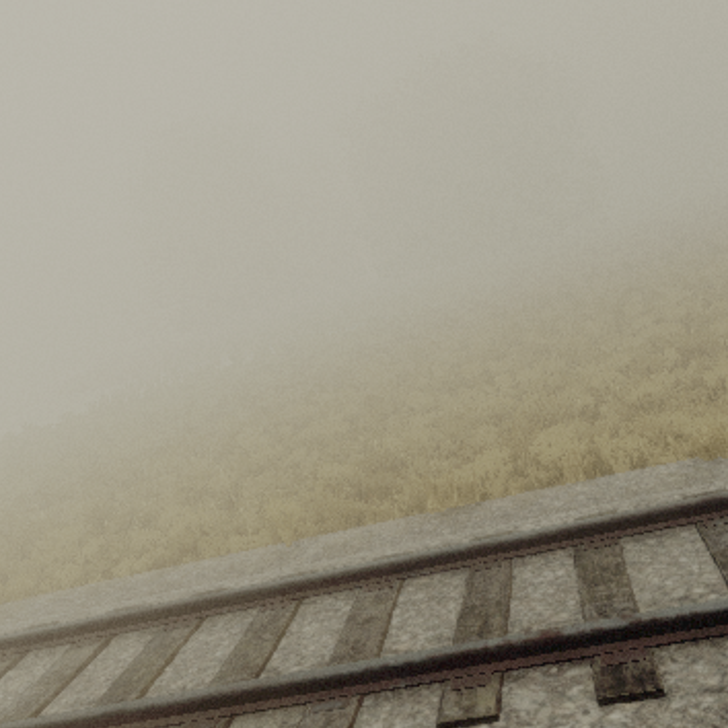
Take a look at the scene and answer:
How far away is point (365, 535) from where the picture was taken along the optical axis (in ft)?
28.2

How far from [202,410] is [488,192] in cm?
3384

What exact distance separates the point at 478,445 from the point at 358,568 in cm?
488

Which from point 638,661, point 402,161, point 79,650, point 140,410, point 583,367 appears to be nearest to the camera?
point 638,661

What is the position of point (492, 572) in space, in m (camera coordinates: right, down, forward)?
(1.22, 1.87, 6.30)

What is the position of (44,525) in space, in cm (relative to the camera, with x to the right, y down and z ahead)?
(-592, 289, 1382)

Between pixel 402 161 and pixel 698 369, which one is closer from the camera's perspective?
pixel 698 369

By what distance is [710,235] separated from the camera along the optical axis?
2772 cm

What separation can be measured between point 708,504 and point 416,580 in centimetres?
284

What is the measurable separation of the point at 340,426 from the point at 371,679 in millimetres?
9805

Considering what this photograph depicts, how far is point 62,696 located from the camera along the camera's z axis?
6997 millimetres

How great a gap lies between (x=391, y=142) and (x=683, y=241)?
90.8ft

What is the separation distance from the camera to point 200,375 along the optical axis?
32.8 metres

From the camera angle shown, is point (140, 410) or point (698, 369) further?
point (140, 410)

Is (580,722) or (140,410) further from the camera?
(140,410)

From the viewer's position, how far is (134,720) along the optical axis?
19.6 ft

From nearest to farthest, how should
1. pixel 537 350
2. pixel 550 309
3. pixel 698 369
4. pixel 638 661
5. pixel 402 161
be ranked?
pixel 638 661 → pixel 698 369 → pixel 537 350 → pixel 550 309 → pixel 402 161

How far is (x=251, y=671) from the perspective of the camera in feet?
20.2
